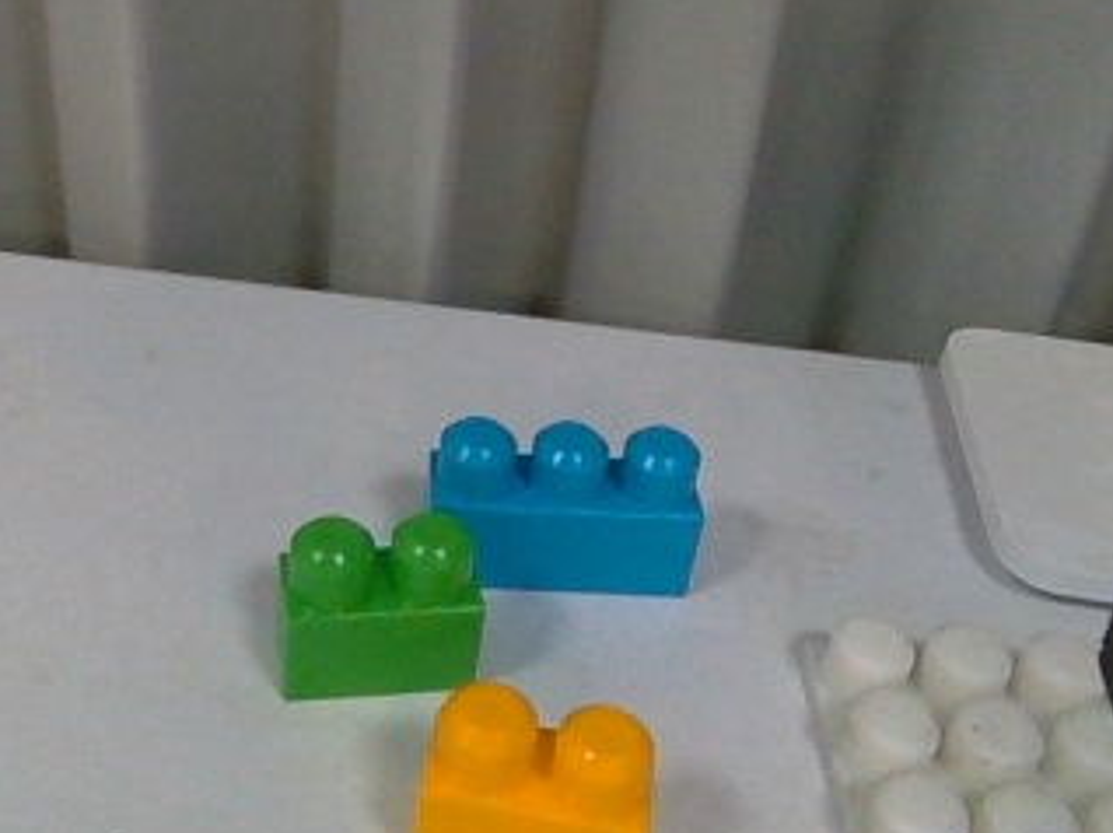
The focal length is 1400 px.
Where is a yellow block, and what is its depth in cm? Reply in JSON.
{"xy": [533, 799], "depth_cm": 38.4}
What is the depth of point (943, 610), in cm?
51.7
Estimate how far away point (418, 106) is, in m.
0.651
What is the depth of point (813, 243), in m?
0.702
